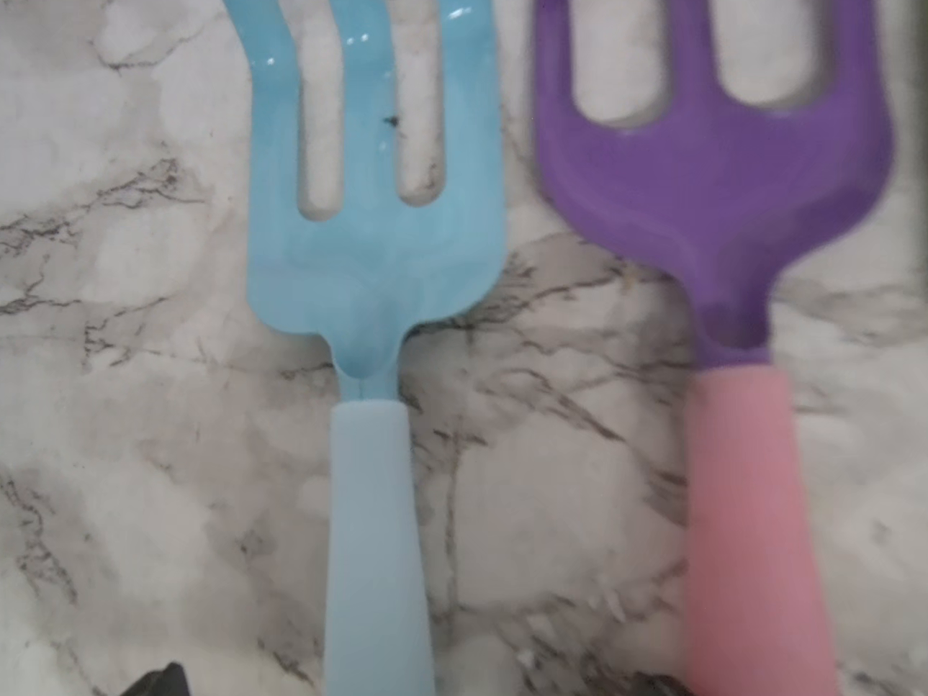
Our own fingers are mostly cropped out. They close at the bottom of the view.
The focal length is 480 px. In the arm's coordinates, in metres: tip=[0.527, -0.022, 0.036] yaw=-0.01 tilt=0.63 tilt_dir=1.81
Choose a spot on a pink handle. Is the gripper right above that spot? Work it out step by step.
Pink handle: at (763, 669)
Spot straight below the gripper: (408, 681)
Offset right in the picture ≈ 0.064 m
Offset up in the picture ≈ 0.008 m
Picture right, in the arm's axes = (cos(yaw), sin(yaw)) = (cos(-0.01), sin(-0.01)) = (1.000, -0.010)
Picture up, in the arm's axes = (-sin(yaw), cos(yaw)) = (0.010, 1.000)
Move = offset right · picture right + offset up · picture up = 0.064 · (1.000, -0.010) + 0.008 · (0.010, 1.000) = (0.064, 0.007) m
Goal = tip + move = (0.527, -0.022) + (0.064, 0.007) = (0.591, -0.015) m
Length of the move = √(0.064² + 0.007²) = 0.064 m
Lined up (within 0.02 m)? 0.064 ≥ 0.02, so no
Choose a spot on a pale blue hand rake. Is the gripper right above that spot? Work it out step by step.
Pale blue hand rake: at (355, 276)
Spot straight below the gripper: (408, 681)
Offset right in the picture ≈ -0.014 m
Offset up in the picture ≈ 0.086 m
Picture right, in the arm's axes = (cos(yaw), sin(yaw)) = (cos(-0.01), sin(-0.01)) = (1.000, -0.010)
Picture up, in the arm's axes = (-sin(yaw), cos(yaw)) = (0.010, 1.000)
Move = offset right · picture right + offset up · picture up = -0.014 · (1.000, -0.010) + 0.086 · (0.010, 1.000) = (-0.013, 0.086) m
Goal = tip + move = (0.527, -0.022) + (-0.013, 0.086) = (0.514, 0.064) m
Length of the move = √((-0.013)² + 0.086²) = 0.087 m
Lined up (within 0.02 m)? 0.087 ≥ 0.02, so no
